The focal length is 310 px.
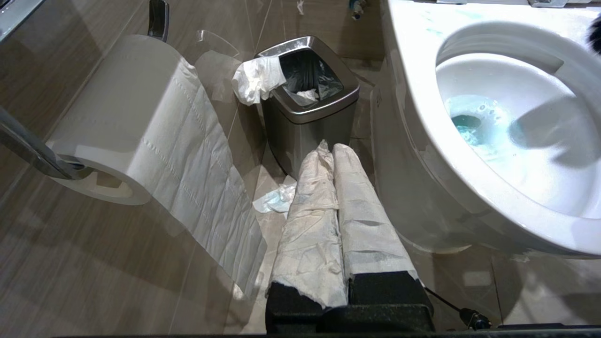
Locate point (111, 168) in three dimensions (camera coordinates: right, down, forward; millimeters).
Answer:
(-111, -5, 178)

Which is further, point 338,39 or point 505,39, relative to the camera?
point 338,39

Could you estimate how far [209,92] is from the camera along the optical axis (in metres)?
0.490

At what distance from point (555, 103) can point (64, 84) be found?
73.4 cm

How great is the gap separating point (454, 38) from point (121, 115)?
0.566 metres

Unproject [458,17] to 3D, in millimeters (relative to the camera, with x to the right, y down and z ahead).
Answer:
(286, -290, 551)

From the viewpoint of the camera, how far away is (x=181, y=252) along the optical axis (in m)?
0.449

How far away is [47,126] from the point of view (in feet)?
0.723

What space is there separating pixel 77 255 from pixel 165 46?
0.634 feet

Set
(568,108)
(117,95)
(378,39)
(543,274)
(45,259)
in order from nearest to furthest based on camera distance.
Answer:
1. (117,95)
2. (45,259)
3. (568,108)
4. (543,274)
5. (378,39)

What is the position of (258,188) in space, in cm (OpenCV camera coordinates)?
(-12.0, 3.3, 85.8)

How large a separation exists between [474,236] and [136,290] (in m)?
0.457

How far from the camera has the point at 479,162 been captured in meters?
0.396

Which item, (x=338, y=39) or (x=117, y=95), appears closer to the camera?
(x=117, y=95)

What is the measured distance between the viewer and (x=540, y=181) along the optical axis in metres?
0.523

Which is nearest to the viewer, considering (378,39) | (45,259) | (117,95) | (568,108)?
(117,95)

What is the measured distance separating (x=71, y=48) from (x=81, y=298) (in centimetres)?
21.2

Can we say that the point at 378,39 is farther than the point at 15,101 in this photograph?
Yes

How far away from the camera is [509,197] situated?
1.206 feet

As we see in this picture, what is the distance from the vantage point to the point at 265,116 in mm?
709

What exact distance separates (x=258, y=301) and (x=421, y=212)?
423mm

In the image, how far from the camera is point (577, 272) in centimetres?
72.3

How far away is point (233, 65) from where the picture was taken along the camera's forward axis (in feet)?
1.932
